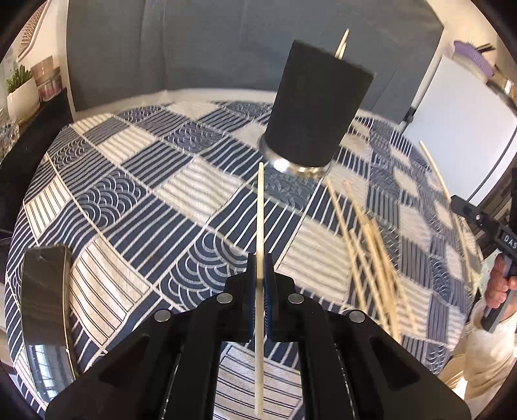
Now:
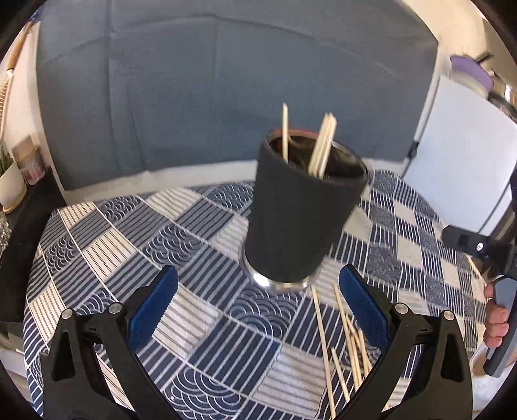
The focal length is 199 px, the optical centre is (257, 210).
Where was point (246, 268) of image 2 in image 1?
[265, 155]
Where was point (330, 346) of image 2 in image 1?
[348, 227]
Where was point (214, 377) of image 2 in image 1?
[235, 244]
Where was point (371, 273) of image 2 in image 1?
[375, 184]
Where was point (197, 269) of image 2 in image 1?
[219, 151]
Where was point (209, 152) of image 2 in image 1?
[226, 77]
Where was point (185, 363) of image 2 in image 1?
[204, 229]
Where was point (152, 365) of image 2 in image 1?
[168, 233]
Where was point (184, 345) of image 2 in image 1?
[204, 210]
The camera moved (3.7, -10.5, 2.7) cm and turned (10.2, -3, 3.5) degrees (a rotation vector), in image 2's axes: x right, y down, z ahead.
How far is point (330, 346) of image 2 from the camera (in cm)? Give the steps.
Same point in image 1: (348, 227)
Lens distortion: too large to triangulate
Estimated depth: about 18.2 cm
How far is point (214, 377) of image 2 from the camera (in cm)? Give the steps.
Same point in image 1: (235, 244)
Lens distortion: too large to triangulate
Estimated depth: about 14.4 cm
